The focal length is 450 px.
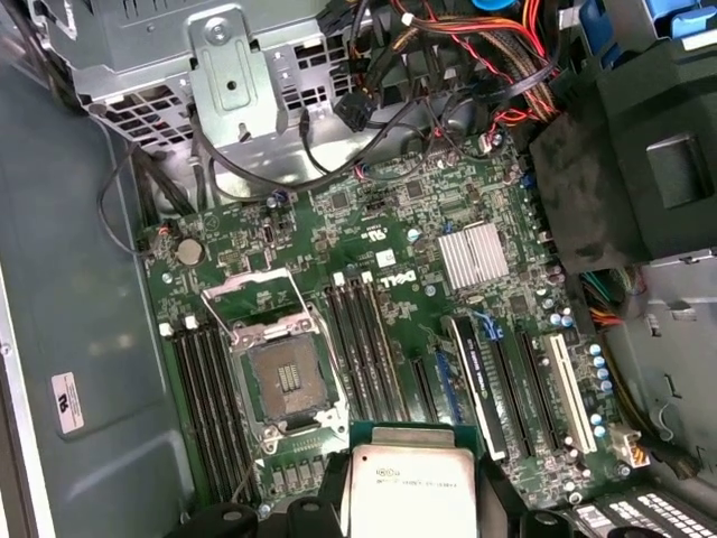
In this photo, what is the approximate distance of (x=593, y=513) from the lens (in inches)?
12.30

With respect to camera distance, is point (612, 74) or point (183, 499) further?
point (183, 499)

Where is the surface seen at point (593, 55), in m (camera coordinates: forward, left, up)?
(0.260, -0.140, 0.131)

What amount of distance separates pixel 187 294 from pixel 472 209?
230 millimetres

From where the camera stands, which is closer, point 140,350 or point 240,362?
point 140,350

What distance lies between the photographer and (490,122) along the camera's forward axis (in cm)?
33.6

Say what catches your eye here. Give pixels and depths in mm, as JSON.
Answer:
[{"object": "cpu", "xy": [409, 493], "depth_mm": 144}]

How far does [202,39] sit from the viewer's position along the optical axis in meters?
0.27

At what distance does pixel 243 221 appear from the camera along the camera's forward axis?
34.7 centimetres

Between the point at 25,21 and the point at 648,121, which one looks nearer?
the point at 648,121

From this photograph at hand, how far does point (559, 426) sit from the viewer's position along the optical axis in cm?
33.1

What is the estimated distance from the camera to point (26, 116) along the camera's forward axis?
25.6 cm

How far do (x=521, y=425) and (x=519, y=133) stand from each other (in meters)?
0.22

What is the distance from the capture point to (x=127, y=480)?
265 mm

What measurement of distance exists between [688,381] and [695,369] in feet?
0.04

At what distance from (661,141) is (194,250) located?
303 millimetres

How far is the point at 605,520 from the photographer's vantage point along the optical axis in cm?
30.1

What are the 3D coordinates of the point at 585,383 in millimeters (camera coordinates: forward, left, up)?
(334, -173, -80)
